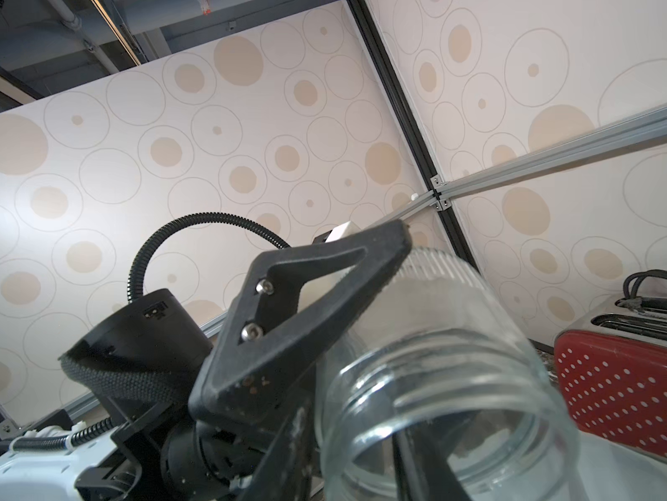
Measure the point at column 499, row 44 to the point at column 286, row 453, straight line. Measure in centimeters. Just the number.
61.2
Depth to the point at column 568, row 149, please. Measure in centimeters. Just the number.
41.2
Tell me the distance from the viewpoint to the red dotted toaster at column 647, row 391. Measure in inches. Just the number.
12.4
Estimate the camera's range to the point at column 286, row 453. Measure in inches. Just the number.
2.7
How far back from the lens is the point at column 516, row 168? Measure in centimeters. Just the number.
51.0
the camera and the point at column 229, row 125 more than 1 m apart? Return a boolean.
false
